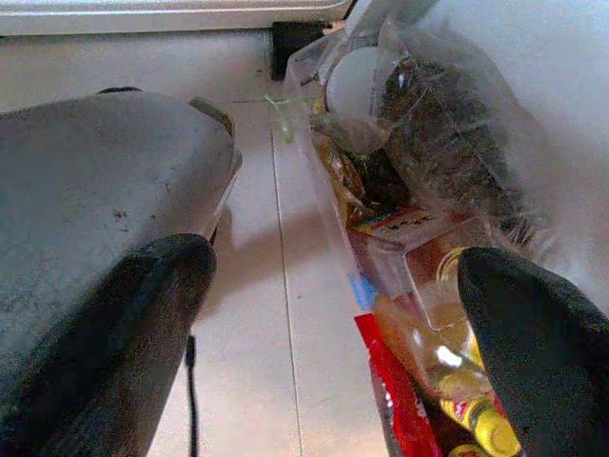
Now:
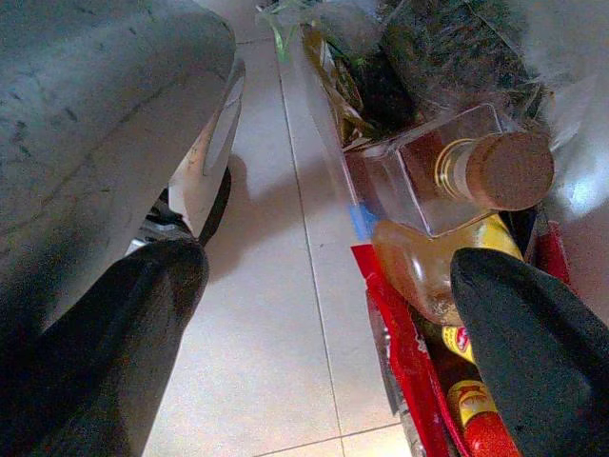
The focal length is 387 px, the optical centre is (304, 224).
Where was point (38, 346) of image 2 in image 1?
on the gripper
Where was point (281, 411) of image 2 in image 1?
out of view
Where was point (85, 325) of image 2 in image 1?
on the gripper
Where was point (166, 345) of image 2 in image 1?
on the gripper
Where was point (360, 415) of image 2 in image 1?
out of view
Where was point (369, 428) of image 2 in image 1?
out of view
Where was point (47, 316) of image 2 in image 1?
on the gripper
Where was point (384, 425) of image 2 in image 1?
out of view
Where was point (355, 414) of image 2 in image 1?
out of view
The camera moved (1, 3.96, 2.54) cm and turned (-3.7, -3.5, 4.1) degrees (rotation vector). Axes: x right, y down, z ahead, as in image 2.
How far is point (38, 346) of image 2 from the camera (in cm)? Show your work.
Match in image 1: it moves with the camera, so can't triangulate
Estimated depth ≈ 6.1 cm
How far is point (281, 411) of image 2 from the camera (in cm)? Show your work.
Match in image 1: out of view, so can't triangulate
Estimated depth ≈ 59.2 cm
